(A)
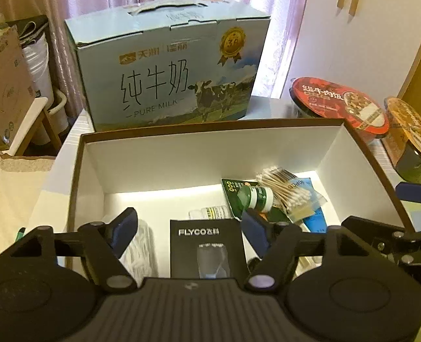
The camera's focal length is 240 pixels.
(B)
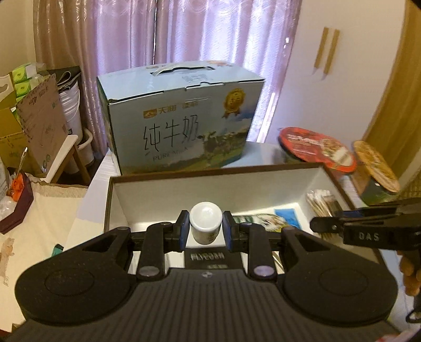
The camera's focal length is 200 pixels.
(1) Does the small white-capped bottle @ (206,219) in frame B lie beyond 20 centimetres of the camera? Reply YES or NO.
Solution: NO
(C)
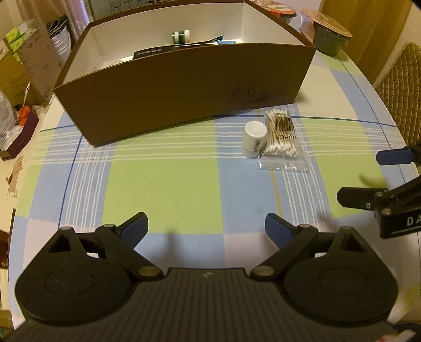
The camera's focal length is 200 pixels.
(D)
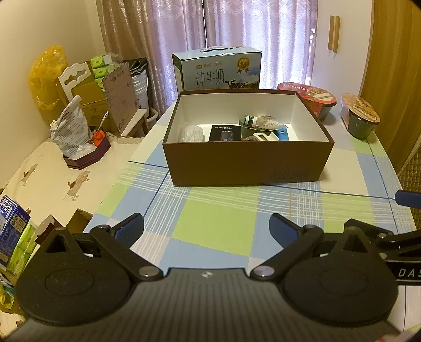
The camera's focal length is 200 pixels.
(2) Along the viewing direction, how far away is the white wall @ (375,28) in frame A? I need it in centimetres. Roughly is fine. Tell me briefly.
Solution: Roughly 52 centimetres.
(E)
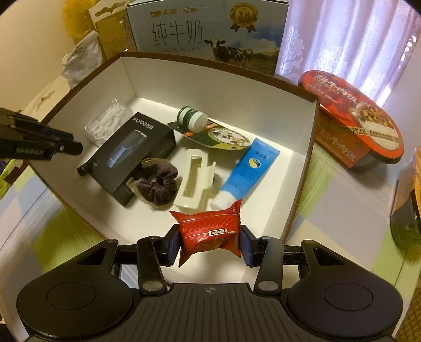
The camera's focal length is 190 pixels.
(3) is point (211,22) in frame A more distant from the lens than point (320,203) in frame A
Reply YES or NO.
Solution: NO
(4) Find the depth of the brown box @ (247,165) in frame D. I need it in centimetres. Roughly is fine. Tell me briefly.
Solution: It's 38 centimetres away.
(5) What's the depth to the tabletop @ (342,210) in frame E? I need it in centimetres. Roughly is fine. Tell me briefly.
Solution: Around 25 centimetres.
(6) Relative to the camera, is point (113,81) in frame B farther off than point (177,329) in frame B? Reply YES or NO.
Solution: YES
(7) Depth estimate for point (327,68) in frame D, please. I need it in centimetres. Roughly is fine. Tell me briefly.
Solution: 91 centimetres, roughly.
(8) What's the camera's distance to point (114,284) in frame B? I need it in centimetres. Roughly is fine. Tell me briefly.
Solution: Depth: 5 centimetres.
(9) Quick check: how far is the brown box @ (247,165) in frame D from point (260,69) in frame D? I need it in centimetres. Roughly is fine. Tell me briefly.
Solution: Straight line: 40 centimetres.
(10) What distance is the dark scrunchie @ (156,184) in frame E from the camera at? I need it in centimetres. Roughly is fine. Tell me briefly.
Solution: 25 centimetres or so.
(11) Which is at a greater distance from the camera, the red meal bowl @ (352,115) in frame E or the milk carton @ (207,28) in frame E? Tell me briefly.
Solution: That's the milk carton.
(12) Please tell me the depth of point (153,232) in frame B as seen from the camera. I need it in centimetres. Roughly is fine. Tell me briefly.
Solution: It's 9 centimetres away.
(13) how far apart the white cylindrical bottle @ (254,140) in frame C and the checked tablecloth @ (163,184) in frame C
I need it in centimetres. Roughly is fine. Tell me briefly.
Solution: That's roughly 12 centimetres.
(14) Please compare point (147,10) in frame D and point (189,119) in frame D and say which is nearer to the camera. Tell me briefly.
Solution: Point (189,119) in frame D is closest.
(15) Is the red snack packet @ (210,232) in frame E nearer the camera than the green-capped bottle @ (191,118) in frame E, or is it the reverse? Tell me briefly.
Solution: The red snack packet.
